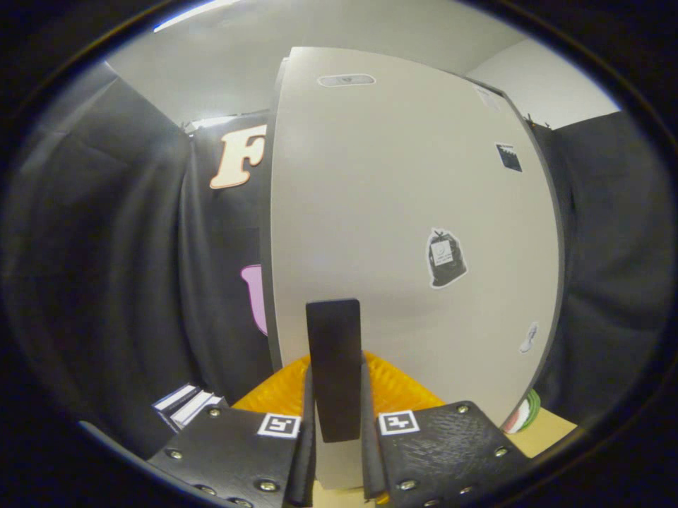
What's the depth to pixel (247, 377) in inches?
26.4
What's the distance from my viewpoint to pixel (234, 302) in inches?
29.0
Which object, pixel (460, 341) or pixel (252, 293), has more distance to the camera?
pixel (252, 293)
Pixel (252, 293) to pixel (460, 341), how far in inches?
28.2
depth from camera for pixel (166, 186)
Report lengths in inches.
27.2
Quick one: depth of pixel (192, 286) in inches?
28.0
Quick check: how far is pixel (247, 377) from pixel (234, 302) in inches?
12.7
